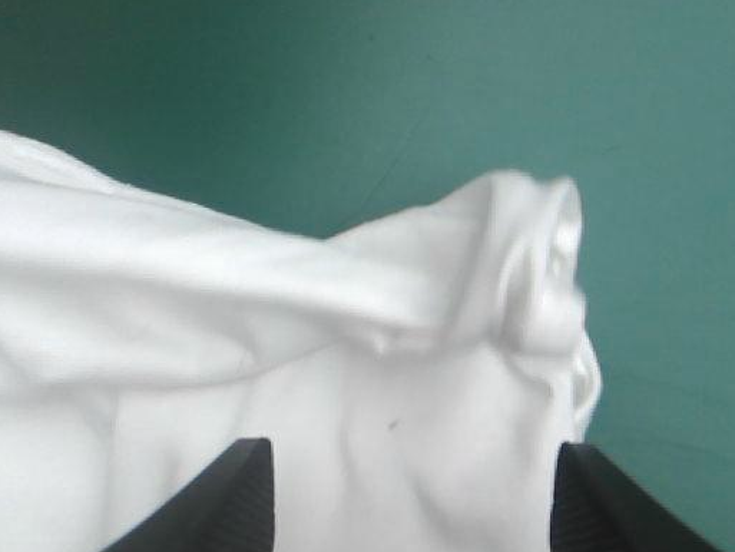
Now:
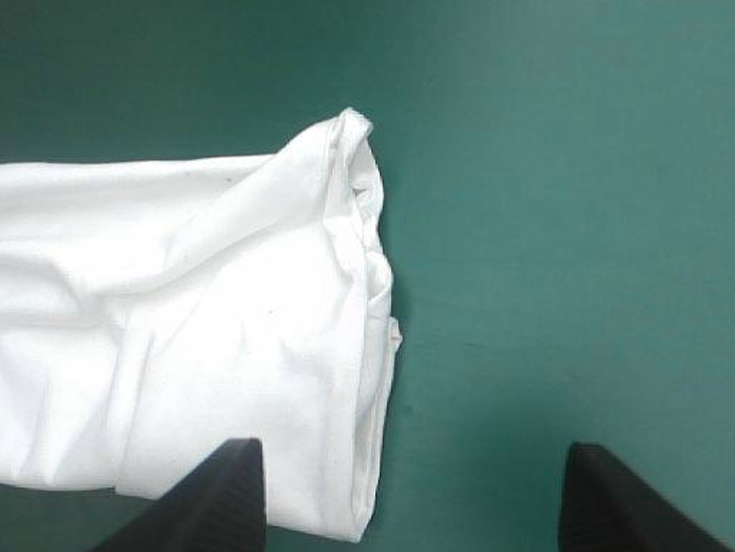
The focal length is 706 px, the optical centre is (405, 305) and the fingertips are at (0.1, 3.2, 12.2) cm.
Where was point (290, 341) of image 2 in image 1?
[437, 489]
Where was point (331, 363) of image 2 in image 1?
[515, 540]
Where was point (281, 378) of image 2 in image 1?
[422, 548]
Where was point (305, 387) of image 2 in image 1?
out of view
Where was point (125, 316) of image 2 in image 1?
[111, 403]
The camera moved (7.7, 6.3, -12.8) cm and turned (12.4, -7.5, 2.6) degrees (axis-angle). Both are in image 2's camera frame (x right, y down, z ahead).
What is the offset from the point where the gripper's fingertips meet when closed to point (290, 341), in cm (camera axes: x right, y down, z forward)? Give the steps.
Same point in image 1: (437, 489)
Lens distortion: small
Without the rotation = (437, 489) rotated by (-12.4, 7.5, -2.6) degrees = (551, 666)
Disparity in y = 666 − 341 = 325 px
Pixels from centre = 666 − 305 = 361 px
Depth = (focal length × move down − pixels from centre × move ahead) / disparity = (706 × 6.3 − 361 × (-12.8)) / 325 = (4447.8 − (-4620.8)) / 325 = 9068.6 / 325 = 27.9 cm
Right of the camera = (x − centre x) × depth / focal length = (290 − 405) × 27.9 / 706 = -4.5 cm
Down from the camera = (y − centre y) × depth / focal length = (341 − 305) × 27.9 / 706 = 1.4 cm
From the fingertips = (right, down, depth) − fingertips = (-4.5, 1.4, 27.9) − (0.1, 3.2, 12.2) = (-4.6, -1.8, 15.7) cm
If I closed now, would that point be between the fingertips? no
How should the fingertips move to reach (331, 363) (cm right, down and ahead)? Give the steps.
Same point in image 1: (515, 540)
Lens distortion: small
Without the rotation = (515, 540) rotated by (-12.4, 7.5, -2.6) degrees = (646, 729)
Disparity in y = 729 − 363 = 366 px
Pixels from centre = 729 − 305 = 424 px
Depth = (focal length × move down − pixels from centre × move ahead) / disparity = (706 × 6.3 − 424 × (-12.8)) / 366 = (4447.8 − (-5427.2)) / 366 = 9875 / 366 = 27.0 cm
Right of the camera = (x − centre x) × depth / focal length = (331 − 405) × 27.0 / 706 = -2.8 cm
Down from the camera = (y − centre y) × depth / focal length = (363 − 305) × 27.0 / 706 = 2.2 cm
From the fingertips = (right, down, depth) − fingertips = (-2.8, 2.2, 27.0) − (0.1, 3.2, 12.2) = (-2.9, -1.0, 14.8) cm
If I closed now, would that point be between the fingertips? no
